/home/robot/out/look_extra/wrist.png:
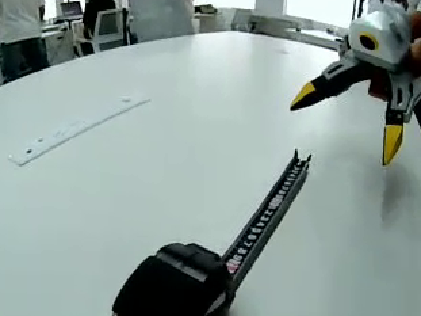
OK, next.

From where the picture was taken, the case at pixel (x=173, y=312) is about 11.9 centimetres away.
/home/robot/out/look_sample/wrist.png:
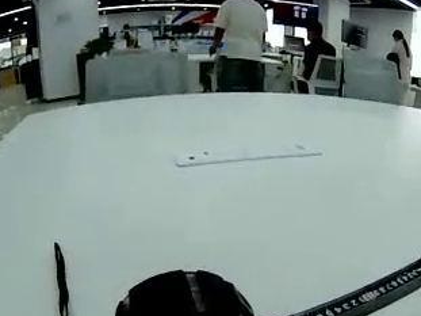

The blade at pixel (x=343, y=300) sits 21.7 centimetres from the camera.
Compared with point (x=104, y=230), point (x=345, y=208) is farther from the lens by 5.7 centimetres.
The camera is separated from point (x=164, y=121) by 70.5 centimetres.
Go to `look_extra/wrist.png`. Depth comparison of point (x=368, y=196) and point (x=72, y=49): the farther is point (x=72, y=49).
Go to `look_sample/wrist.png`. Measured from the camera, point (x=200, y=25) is 556.3 centimetres away.
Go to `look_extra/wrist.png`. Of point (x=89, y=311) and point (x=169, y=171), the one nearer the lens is point (x=89, y=311).
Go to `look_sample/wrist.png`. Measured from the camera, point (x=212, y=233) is 31.5 centimetres away.
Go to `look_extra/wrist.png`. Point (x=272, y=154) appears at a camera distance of 41.0 centimetres.
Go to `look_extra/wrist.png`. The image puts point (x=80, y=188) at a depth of 32.0 centimetres.
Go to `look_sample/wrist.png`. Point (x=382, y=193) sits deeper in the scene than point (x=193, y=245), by 11.9 centimetres.
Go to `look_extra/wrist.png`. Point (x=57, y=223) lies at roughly 26.7 centimetres from the camera.
